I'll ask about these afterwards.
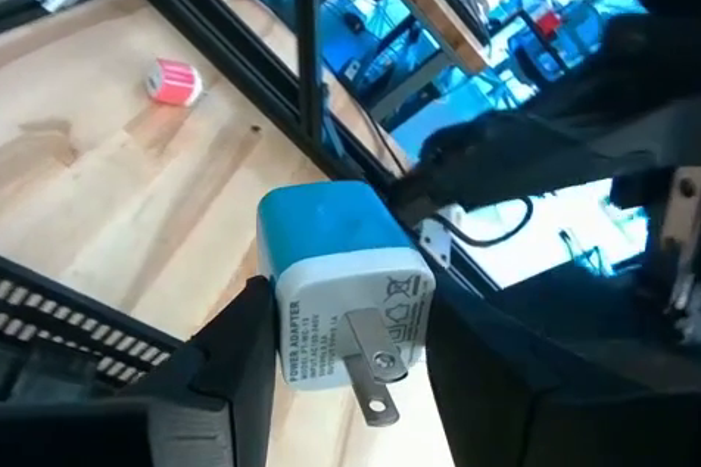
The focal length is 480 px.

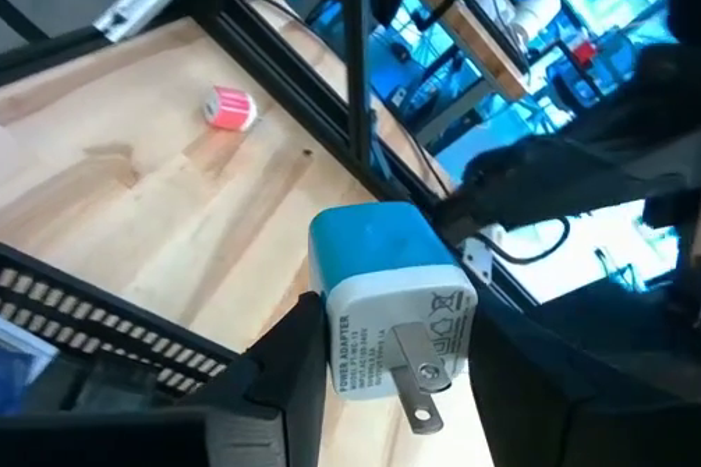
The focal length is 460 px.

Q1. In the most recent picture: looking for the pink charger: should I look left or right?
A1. left

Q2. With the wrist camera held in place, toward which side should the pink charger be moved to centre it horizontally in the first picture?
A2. right

